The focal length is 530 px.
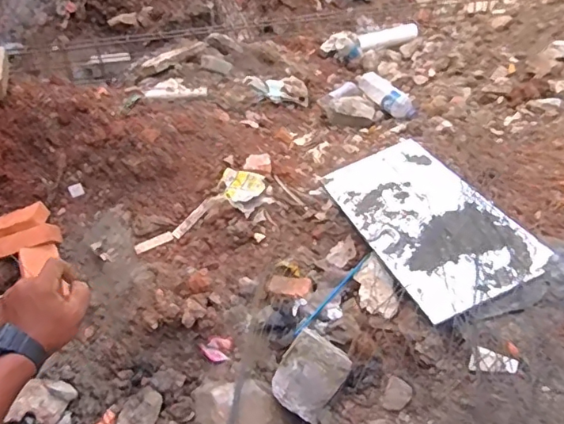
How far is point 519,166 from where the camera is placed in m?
1.205

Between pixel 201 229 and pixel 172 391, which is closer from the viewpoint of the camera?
pixel 172 391

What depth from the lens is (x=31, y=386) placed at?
1015mm

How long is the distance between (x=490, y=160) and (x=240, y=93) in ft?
2.678

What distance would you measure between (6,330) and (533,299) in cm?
79.6

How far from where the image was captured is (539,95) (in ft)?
4.650

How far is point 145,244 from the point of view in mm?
1181

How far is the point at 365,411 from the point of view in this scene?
3.049 ft

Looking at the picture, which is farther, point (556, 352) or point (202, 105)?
point (202, 105)

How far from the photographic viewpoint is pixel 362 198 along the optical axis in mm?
1200

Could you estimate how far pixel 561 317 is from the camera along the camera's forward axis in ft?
2.826

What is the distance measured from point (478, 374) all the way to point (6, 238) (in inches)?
40.50

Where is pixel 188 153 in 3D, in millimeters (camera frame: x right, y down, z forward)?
(-241, -150, 1325)

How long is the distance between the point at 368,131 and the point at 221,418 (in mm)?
957

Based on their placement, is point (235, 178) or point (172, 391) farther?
point (235, 178)

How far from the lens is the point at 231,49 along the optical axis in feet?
6.642

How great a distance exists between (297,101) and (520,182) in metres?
0.838

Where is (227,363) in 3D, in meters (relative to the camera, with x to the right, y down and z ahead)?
(-0.107, 0.286, 0.999)

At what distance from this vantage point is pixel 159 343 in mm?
1020

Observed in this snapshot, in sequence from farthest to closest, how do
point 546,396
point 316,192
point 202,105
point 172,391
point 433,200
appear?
point 202,105 → point 316,192 → point 433,200 → point 172,391 → point 546,396

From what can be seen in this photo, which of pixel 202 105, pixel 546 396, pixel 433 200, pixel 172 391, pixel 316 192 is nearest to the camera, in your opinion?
pixel 546 396

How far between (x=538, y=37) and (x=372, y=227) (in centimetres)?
111.7

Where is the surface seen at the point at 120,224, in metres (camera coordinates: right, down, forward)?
(-0.386, 0.030, 1.229)
